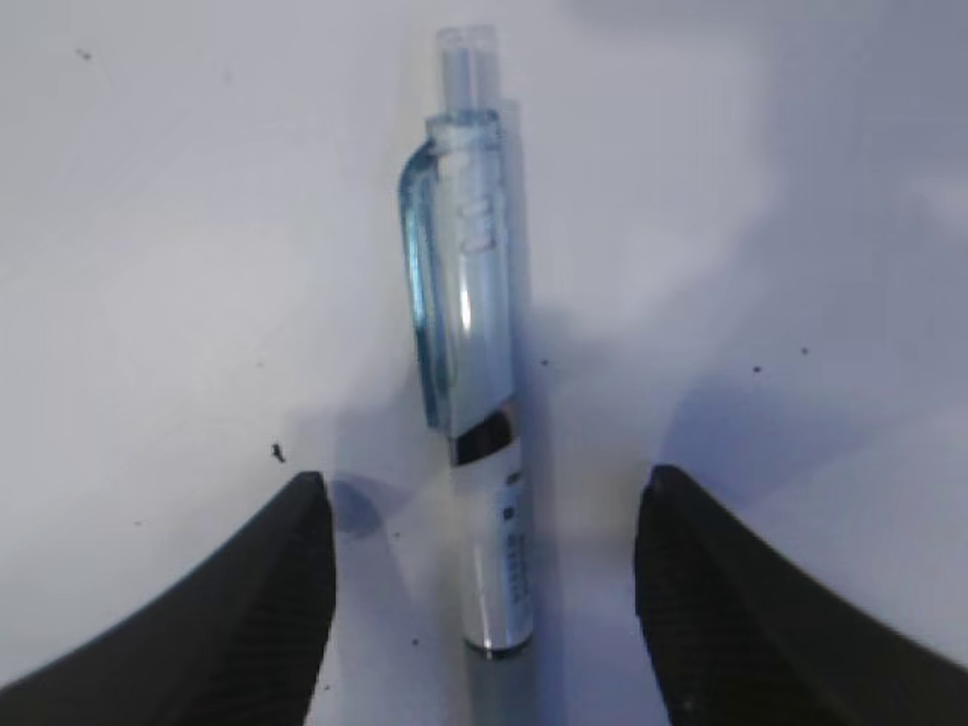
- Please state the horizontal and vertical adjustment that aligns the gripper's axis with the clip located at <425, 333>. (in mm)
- I'd say 8 mm left and 26 mm up.
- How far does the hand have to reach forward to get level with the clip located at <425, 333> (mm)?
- Around 6 mm forward.
